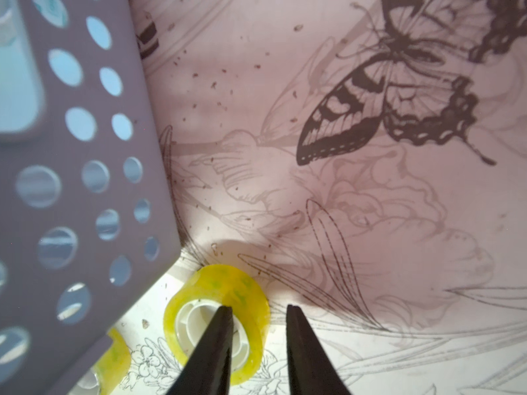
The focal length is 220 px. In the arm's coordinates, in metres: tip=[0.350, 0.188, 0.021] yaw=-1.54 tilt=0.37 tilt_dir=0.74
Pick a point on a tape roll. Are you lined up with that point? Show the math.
Tape roll: at (219, 285)
Where the gripper would land: (261, 321)
Error right in the image: about -0.018 m
Error up in the image: about 0.014 m
Image right, in the arm's axes = (cos(yaw), sin(yaw)) = (cos(-1.54), sin(-1.54)) = (0.031, -1.000)
Image up, in the arm's axes = (-sin(yaw), cos(yaw)) = (1.000, 0.031)
Move = error right * image right + error up * image up = -0.018 * (0.031, -1.000) + 0.014 * (1.000, 0.031) = (0.013, 0.018) m
New position = tip + move = (0.350, 0.188) + (0.013, 0.018) = (0.363, 0.206) m
Distance to move = sqrt(0.013^2 + 0.018^2) = 0.022 m
Lined up (within 0.02 m)? 0.022 >= 0.02, so no
